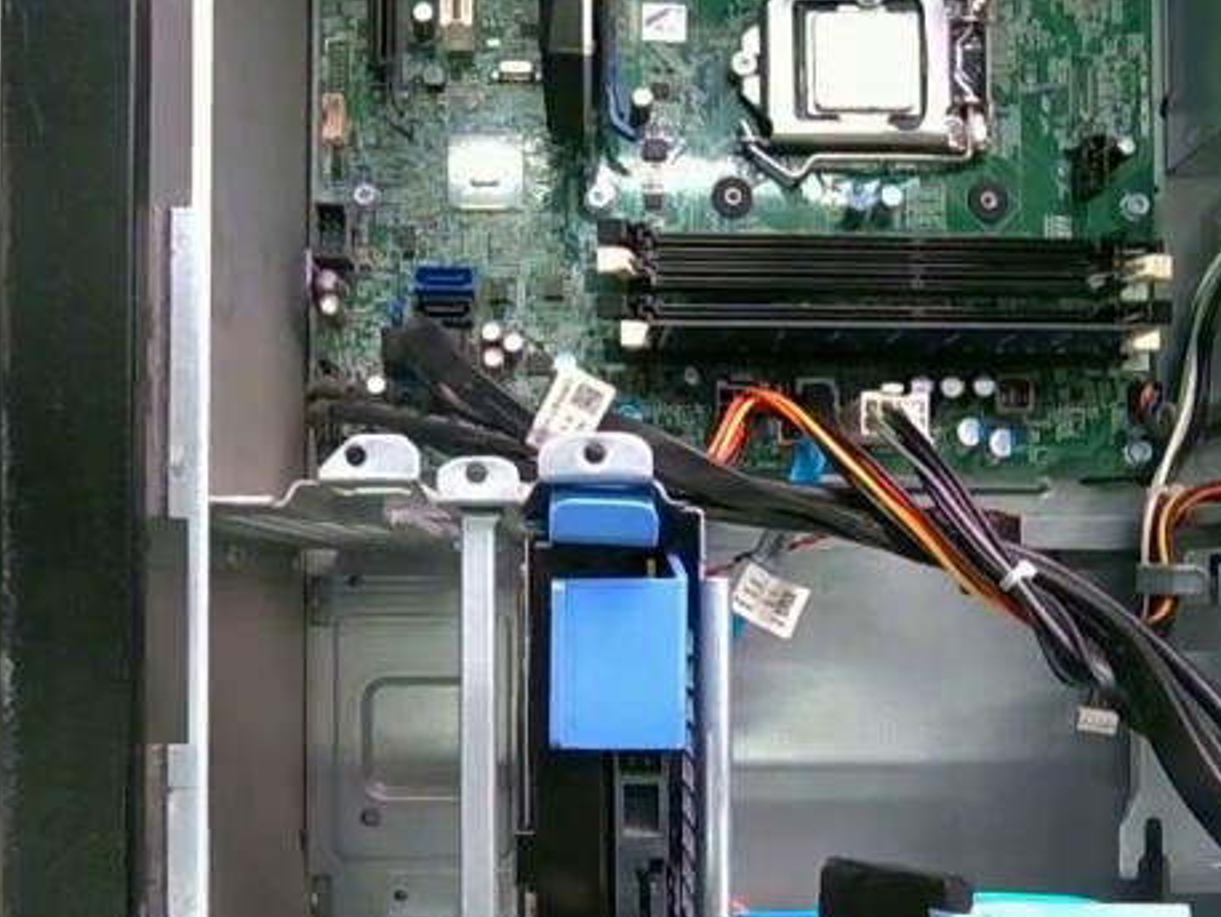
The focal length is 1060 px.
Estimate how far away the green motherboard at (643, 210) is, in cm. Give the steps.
Actual span ≈ 23.6 cm
Opposite edges: (329, 210), (1153, 210)
Span in pixels = 1153 - 329 = 824 px
Distance = focal length * actual span / span in pixels = 1060 * 23.6 / 824 = 30.4 cm
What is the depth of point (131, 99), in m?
0.14
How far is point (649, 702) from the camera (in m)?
0.16
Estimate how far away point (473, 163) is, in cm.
30.0
